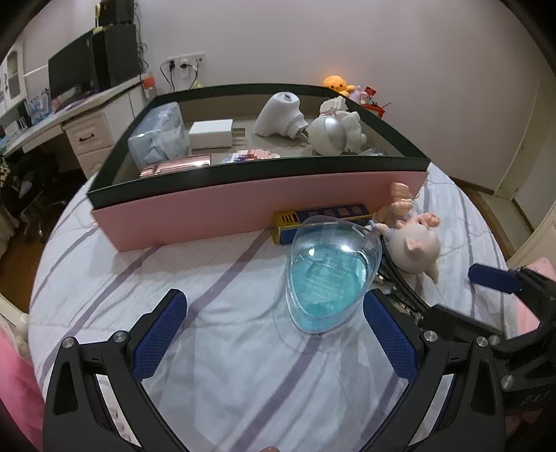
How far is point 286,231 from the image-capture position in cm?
14.5

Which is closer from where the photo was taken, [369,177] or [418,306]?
[418,306]

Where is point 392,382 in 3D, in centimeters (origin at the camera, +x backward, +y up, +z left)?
(-8.8, -9.2, -7.1)

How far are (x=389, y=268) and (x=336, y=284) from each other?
0.125 feet

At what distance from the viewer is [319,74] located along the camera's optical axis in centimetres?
101.8

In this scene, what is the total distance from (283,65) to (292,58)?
69 mm

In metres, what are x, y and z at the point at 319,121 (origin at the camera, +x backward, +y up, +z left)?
(-0.204, 0.114, -0.050)

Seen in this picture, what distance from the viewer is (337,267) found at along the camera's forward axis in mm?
138

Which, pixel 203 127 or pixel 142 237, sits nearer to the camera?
pixel 142 237

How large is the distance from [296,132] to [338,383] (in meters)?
0.24

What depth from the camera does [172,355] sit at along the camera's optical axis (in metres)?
0.10

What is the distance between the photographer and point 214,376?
0.298 feet

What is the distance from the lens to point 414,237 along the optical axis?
11.2 cm

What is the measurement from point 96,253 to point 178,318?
105mm

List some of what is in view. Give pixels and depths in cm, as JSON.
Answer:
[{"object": "pink box", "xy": [243, 205], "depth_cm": 13.8}]

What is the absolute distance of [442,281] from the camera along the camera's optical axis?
0.440 feet

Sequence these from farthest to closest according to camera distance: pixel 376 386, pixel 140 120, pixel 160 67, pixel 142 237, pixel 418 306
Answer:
1. pixel 160 67
2. pixel 140 120
3. pixel 142 237
4. pixel 418 306
5. pixel 376 386

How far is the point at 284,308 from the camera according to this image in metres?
0.12
